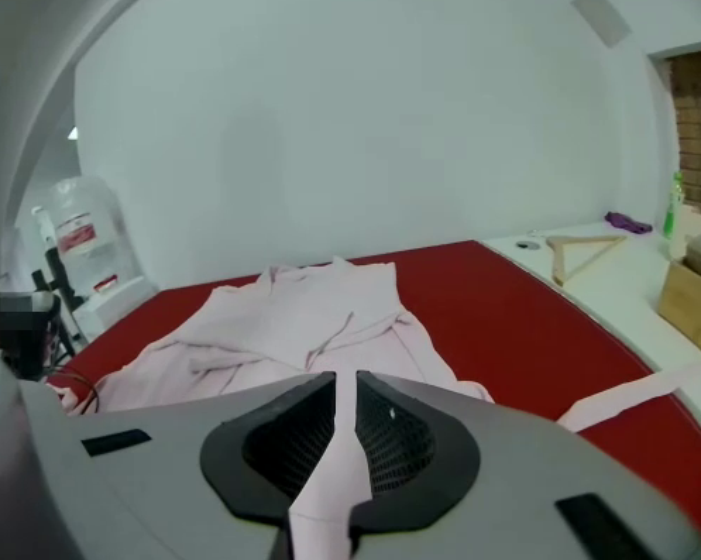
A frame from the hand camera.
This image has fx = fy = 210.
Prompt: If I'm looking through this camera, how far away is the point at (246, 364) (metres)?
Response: 0.277 metres

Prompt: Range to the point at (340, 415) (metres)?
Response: 0.188 metres

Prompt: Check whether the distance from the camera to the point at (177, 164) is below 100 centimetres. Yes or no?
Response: yes

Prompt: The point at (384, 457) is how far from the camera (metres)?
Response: 0.078 metres

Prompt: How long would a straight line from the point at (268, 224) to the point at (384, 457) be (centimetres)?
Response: 62.4 centimetres

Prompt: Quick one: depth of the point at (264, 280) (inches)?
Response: 21.2 inches

